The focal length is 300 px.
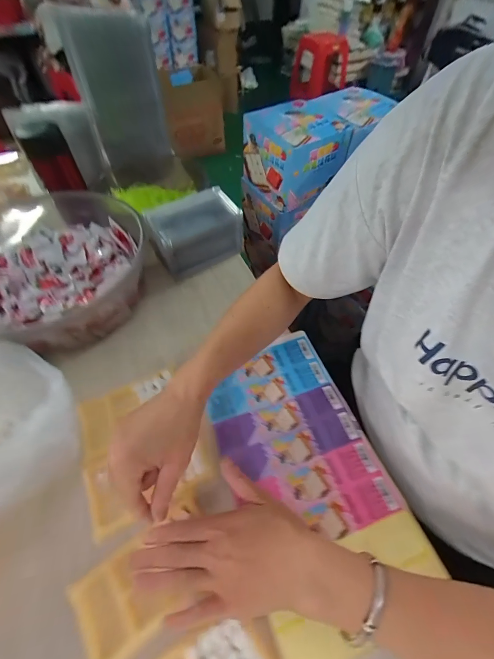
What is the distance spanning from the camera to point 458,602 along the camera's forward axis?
9.04 inches

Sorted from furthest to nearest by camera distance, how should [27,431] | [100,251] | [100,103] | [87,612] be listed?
[100,103] > [100,251] > [27,431] > [87,612]

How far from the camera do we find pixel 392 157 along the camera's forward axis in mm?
205

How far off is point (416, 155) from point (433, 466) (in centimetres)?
29.1

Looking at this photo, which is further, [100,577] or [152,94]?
[152,94]

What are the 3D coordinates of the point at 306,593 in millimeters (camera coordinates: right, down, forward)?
(46, 202, 228)

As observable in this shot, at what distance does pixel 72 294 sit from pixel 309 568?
46.4 cm

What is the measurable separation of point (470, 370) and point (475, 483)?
112 millimetres

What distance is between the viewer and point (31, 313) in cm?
43.4

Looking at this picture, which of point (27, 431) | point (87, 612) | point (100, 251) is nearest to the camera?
point (87, 612)

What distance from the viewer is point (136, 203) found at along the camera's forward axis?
24.78 inches

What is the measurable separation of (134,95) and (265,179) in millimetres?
303

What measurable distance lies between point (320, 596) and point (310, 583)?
0.011m

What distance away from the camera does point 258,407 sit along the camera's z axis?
1.285ft

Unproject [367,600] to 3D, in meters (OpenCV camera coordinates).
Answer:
(0.090, 0.204, 0.224)

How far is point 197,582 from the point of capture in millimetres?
266

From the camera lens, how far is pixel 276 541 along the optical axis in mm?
245

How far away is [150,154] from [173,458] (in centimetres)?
66.4

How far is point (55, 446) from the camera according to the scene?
33.6cm

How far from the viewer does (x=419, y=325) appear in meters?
0.241

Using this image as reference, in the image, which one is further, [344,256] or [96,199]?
[96,199]

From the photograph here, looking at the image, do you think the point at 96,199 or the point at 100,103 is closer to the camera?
the point at 96,199

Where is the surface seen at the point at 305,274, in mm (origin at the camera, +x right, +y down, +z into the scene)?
(63, -59, 318)
